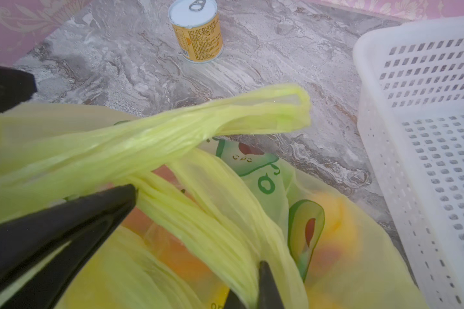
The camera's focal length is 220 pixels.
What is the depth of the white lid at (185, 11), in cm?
32.8
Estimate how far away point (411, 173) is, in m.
0.153
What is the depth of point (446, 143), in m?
0.272
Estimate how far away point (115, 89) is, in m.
0.345
